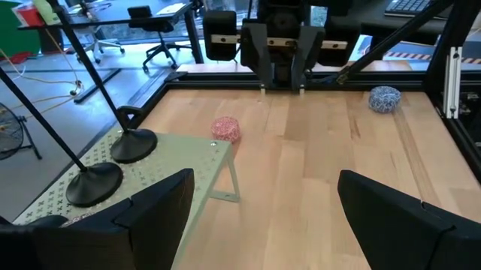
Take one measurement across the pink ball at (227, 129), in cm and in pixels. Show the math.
Physical size ≈ 6.3 cm
Edge pixels: (211, 129), (240, 129)
Apparent size = 240 - 211 = 29 px
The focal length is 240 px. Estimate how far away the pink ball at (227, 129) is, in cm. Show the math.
Depth = focal length * physical size / apparent size = 240 * 6.3 / 29 = 52.1 cm
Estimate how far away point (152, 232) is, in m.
0.07
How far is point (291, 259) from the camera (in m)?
0.35
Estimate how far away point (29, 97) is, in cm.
279.6
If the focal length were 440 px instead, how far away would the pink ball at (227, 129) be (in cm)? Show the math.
Depth = focal length * physical size / apparent size = 440 * 6.3 / 29 = 95.6 cm
